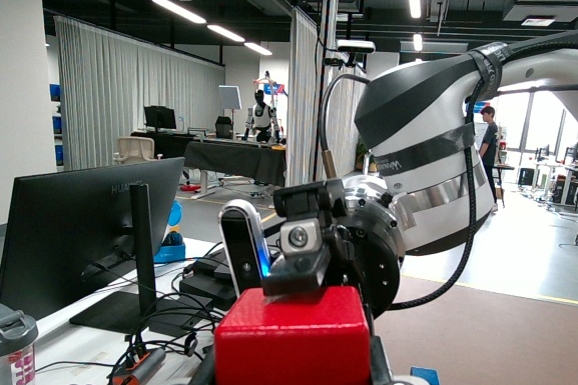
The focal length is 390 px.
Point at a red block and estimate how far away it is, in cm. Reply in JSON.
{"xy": [293, 355], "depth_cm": 12.2}
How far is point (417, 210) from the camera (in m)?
0.35
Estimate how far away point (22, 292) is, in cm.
73.5
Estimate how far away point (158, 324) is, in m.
0.93
